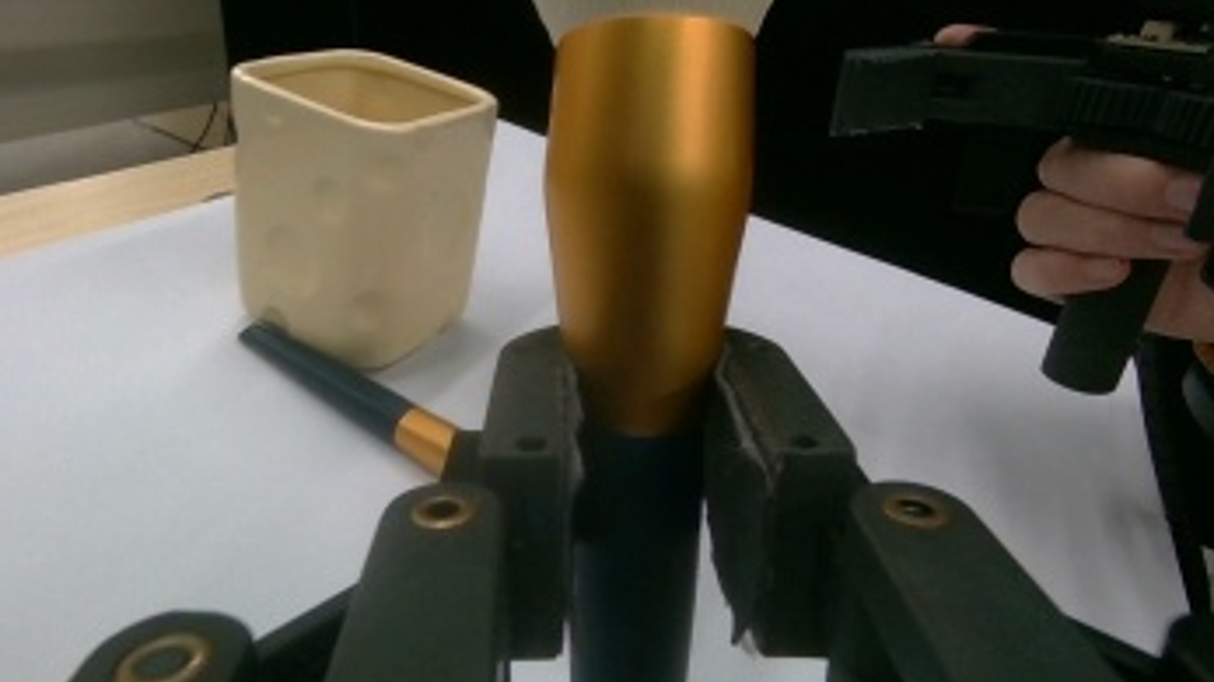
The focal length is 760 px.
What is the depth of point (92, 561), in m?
0.22
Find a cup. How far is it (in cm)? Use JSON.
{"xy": [365, 131], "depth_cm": 25.5}
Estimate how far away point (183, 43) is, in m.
1.49
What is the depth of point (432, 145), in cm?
27.2
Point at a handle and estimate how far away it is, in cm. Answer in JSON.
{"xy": [1100, 316], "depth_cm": 26.2}
